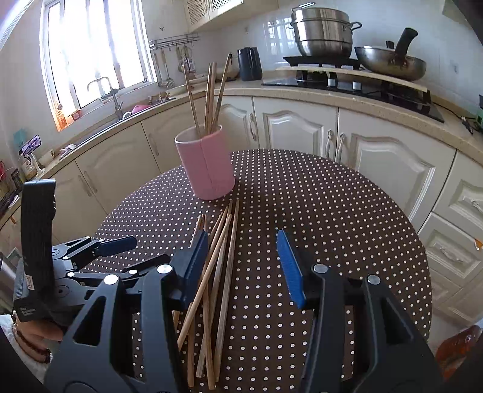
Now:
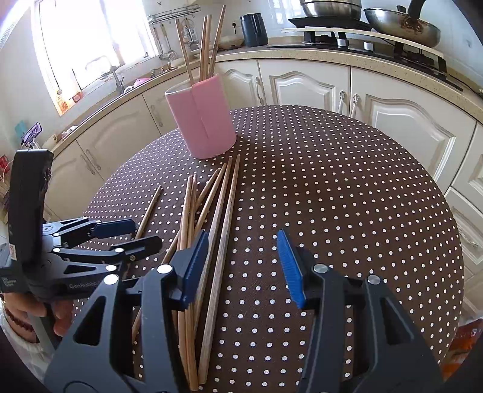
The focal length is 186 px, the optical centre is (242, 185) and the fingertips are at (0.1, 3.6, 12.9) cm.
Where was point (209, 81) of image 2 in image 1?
[216, 135]
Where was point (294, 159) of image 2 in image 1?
[285, 204]
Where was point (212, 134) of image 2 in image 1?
[215, 180]
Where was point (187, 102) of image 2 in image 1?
[196, 153]
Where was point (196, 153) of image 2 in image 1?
[200, 194]
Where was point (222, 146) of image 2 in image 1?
[223, 189]
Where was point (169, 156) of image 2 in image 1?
[174, 194]
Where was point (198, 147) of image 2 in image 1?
[202, 190]
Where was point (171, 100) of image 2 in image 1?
[181, 149]
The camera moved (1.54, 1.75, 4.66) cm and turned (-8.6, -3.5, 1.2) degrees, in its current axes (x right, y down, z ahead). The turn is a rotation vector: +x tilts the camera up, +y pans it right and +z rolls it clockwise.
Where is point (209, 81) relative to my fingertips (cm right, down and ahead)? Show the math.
In image 1: (216, 135)
Lens distortion: too large to triangulate
Estimated depth ≈ 20.0 cm
Right of the camera ≈ -4.0 cm
Down from the camera ≈ -12.7 cm
From the fingertips = (right, down, depth) − fingertips = (-4.0, -12.7, 20.0) − (0.1, 3.6, 12.9) = (-4.1, -16.3, 7.1) cm
Would the fingertips close on that exact spot? no
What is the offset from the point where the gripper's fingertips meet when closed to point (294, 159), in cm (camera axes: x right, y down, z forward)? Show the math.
In image 1: (285, 204)
Lens distortion: small
With the camera's turn undone = (285, 204) rotated by (8.6, 3.5, -1.2) degrees = (297, 175)
Shift in y = 175 − 159 = 16 px
Pixels from centre = 175 − 185 = -10 px
Depth = (focal length × move down − pixels from centre × move ahead) / shift = (186 × 1.75 − (-10) × 4.66) / 16 = (325.5 − (-46.6)) / 16 = 372.1 / 16 = 23.3 cm
Right of the camera ≈ 6.7 cm
Down from the camera ≈ -3.4 cm
From the fingertips = (right, down, depth) − fingertips = (6.7, -3.4, 23.3) − (0.1, 3.6, 12.9) = (6.6, -7.0, 10.4) cm
Would the fingertips close on that exact spot? no
